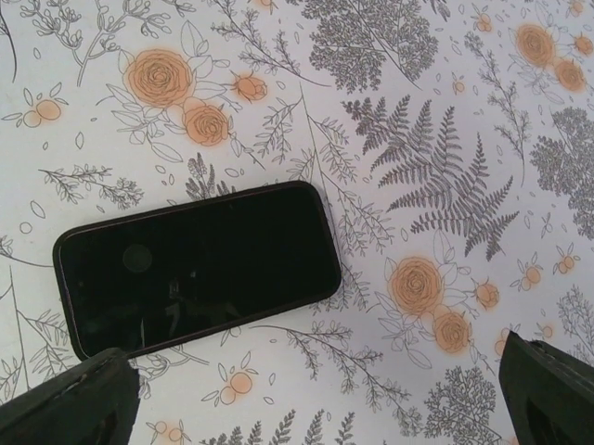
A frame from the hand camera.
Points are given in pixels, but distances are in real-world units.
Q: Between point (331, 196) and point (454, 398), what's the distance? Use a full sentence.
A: The Euclidean distance from point (331, 196) to point (454, 398) measures 0.159 metres.
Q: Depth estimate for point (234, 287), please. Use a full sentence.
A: Measured from the camera, point (234, 287) is 0.235 metres away.
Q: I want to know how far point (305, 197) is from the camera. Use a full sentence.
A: The photo places point (305, 197) at a depth of 0.254 metres.
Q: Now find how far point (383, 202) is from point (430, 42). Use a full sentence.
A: The vector from point (430, 42) to point (383, 202) has a length of 0.138 metres.
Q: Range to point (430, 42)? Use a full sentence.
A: In camera coordinates, point (430, 42) has a depth of 0.305 metres.
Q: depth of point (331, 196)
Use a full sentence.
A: In camera coordinates, point (331, 196) has a depth of 0.266 metres.
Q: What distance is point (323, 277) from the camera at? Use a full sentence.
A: Point (323, 277) lies at roughly 0.248 metres from the camera.
